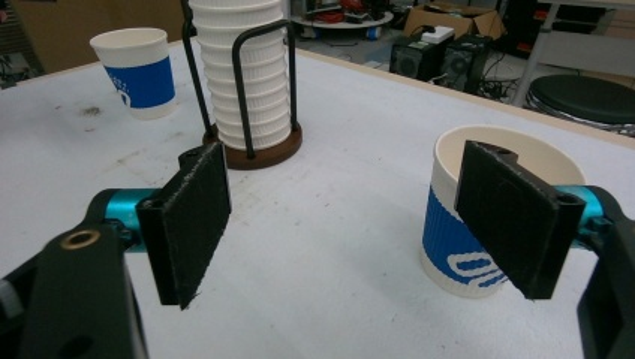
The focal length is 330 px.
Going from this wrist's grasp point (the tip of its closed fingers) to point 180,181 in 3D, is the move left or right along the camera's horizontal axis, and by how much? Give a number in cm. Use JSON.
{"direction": "left", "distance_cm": 4.3}

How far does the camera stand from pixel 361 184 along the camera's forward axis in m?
0.303

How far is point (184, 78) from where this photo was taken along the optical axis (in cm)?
51.1

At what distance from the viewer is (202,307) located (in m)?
0.208

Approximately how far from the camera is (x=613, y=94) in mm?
947

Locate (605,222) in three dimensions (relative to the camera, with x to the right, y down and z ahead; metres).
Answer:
(0.068, 0.010, 0.077)

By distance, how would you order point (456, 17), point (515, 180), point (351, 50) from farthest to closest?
point (351, 50), point (456, 17), point (515, 180)

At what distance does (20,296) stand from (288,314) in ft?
0.525

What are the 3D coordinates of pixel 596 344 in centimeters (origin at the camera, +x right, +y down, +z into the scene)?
(5.6, 3.3, 6.5)

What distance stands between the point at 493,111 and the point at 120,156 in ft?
1.457

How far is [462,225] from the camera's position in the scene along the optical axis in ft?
0.572

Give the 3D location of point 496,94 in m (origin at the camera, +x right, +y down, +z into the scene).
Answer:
(1.032, -0.484, 1.867)

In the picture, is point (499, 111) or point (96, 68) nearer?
point (499, 111)

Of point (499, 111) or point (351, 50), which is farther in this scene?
point (351, 50)

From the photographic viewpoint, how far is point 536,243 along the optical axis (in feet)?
0.246

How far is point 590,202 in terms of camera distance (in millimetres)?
81

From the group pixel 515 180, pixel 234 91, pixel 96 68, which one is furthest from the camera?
pixel 96 68

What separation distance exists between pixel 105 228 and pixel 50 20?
2.040m

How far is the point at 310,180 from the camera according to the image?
0.308m

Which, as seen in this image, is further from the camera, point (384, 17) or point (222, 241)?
point (384, 17)

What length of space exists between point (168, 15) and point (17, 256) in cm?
202.5

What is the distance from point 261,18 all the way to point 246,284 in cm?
20.5

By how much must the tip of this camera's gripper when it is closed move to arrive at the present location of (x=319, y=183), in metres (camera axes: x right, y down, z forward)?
(-0.007, -0.002, 0.193)

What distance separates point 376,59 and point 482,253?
2.529 metres

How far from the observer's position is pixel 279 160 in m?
0.327

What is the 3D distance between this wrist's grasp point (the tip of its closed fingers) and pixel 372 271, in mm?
134

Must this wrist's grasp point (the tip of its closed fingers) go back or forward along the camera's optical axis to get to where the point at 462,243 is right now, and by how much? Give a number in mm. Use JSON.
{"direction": "forward", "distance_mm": 70}
